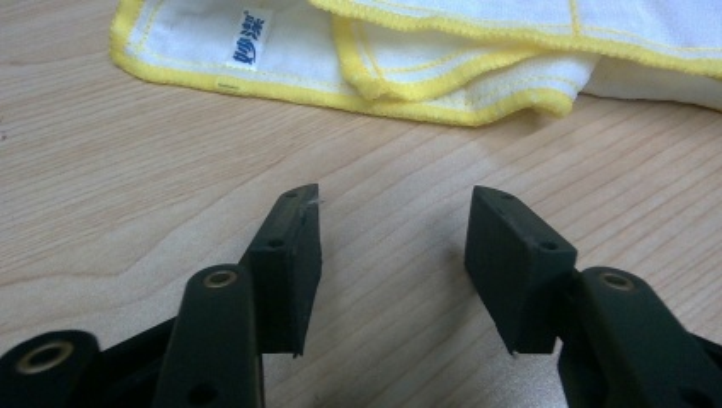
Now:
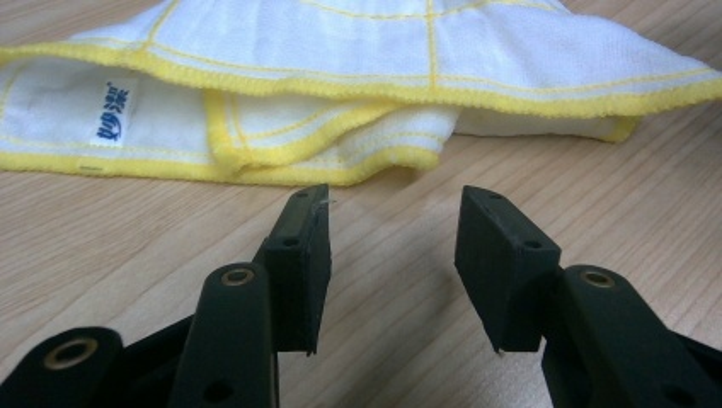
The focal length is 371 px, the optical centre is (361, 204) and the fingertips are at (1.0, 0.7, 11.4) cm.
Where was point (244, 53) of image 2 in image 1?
out of view
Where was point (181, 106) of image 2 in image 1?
[312, 39]
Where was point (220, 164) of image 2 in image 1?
[357, 91]
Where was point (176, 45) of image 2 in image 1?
out of view
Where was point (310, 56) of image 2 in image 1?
[449, 2]
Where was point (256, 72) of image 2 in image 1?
[398, 9]
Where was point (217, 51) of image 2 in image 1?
out of view
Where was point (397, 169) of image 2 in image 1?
[529, 113]
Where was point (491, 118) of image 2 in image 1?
[617, 78]
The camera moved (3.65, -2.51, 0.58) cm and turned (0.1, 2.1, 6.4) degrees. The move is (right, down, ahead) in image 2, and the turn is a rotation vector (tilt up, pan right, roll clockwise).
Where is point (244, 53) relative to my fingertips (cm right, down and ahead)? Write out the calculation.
In image 1: out of view, so can't triangulate
Depth ≈ 12.7 cm
Right of the camera = (x - centre x) × depth / focal length = (244 - 361) × 12.7 / 371 = -4.0 cm
Down from the camera = (y - centre y) × depth / focal length = (53 - 204) × 12.7 / 371 = -5.2 cm
From the fingertips = (right, down, depth) - fingertips = (-4.0, -5.2, 12.7) - (1.0, 0.7, 11.4) = (-5.0, -5.9, 1.3) cm
Between the fingers? no
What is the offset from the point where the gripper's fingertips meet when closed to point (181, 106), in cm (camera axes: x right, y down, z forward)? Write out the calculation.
In image 1: (312, 39)
Lens distortion: small
Corrected for the turn = (312, 39) rotated by (-0.1, -2.1, -6.4) degrees = (280, 46)
Parallax in x = 280 - 181 = 99 px
Pixels from centre = 280 - 361 = -81 px
Depth = (focal length × move right - pixels from centre × move ahead) / parallax = (371 × 3.65 - (-81) × 0.58) / 99 = (1354.15 - (-46.98)) / 99 = 1401.13 / 99 = 14.2 cm
Right of the camera = (x - centre x) × depth / focal length = (181 - 361) × 14.2 / 371 = -6.9 cm
Down from the camera = (y - centre y) × depth / focal length = (106 - 204) × 14.2 / 371 = -3.8 cm
From the fingertips = (right, down, depth) - fingertips = (-6.9, -3.8, 14.2) - (1.0, 0.7, 11.4) = (-7.9, -4.5, 2.8) cm
Between the fingers? no
